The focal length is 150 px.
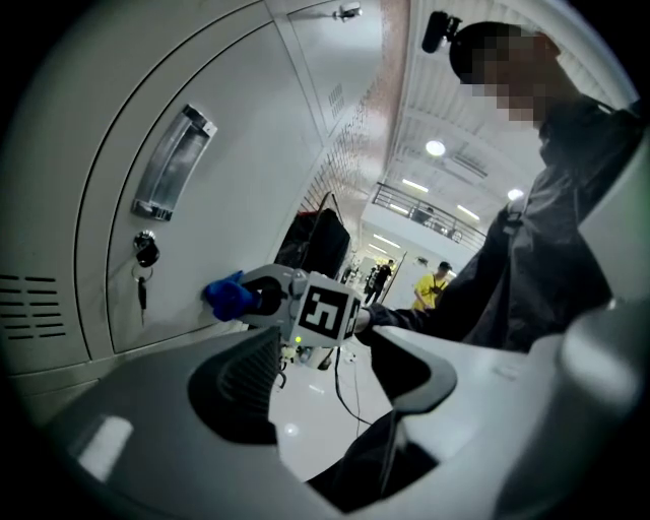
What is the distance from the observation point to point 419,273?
3716mm

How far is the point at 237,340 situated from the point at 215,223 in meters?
0.150

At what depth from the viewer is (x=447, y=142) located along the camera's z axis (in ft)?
10.428

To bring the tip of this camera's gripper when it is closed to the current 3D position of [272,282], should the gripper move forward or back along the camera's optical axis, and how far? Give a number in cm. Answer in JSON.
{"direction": "forward", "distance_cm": 12.2}

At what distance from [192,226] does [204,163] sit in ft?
0.229

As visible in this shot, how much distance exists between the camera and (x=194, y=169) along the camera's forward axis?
11.1cm

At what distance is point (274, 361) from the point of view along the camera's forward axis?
10.4 centimetres

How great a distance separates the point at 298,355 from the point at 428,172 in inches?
234.72

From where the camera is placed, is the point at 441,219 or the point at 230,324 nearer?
the point at 230,324

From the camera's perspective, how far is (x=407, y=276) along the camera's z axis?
3.749m

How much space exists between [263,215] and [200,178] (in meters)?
0.123

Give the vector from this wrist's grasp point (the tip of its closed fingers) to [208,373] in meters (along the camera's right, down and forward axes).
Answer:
(-0.062, 0.001, -0.060)

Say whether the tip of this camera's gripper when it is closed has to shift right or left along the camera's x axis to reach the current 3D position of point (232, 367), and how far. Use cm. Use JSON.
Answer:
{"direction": "left", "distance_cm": 5.8}

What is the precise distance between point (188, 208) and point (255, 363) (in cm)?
15.9

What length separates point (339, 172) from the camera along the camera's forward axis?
1619 millimetres

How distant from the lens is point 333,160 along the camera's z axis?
4.447ft

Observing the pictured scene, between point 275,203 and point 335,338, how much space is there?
0.232 meters

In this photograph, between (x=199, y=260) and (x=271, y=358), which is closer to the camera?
(x=271, y=358)

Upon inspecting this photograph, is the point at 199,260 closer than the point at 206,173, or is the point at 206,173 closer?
the point at 206,173

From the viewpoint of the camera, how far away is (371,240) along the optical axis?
525.3 cm

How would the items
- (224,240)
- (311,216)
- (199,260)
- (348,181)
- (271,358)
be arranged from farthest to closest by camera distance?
(348,181), (311,216), (224,240), (199,260), (271,358)

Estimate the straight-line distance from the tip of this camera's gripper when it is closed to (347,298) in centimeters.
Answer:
5.9

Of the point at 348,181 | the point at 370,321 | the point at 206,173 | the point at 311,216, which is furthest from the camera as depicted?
the point at 348,181

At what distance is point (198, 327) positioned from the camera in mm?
188

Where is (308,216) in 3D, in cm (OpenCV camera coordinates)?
(-13.1, -28.4, 106.5)

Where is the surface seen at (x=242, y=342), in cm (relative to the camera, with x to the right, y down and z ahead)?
(-5.1, 5.3, 7.9)

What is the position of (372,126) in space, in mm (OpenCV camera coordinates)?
(700, -2010, 1894)
